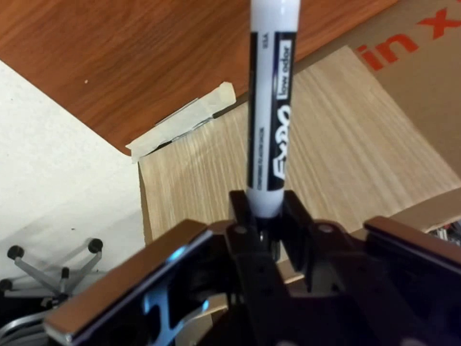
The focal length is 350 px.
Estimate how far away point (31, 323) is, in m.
1.64
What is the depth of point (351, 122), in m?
0.25
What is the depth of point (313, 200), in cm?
24.4
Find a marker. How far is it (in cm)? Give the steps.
Position in the image: (274, 73)
Opposite edges: (249, 108), (290, 109)
Span in the image = √((290 - 249)² + (109 - 108)²) = 41 px
Real span ≈ 1.6 cm
Depth = focal length × real span / span in the image = 350 × 1.6 / 41 = 13.7 cm
